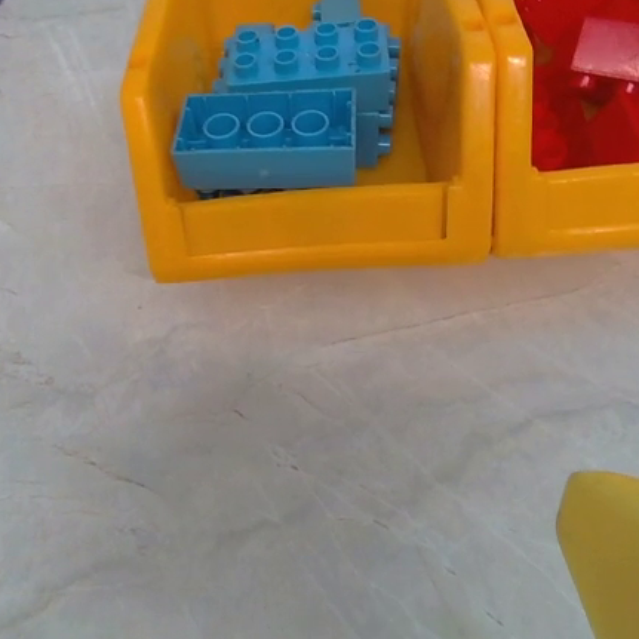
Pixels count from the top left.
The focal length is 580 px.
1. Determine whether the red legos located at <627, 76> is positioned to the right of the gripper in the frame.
yes
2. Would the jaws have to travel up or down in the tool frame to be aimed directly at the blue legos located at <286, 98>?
up
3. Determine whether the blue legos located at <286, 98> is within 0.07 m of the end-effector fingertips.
no
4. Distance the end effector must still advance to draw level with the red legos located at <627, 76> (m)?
around 0.151 m
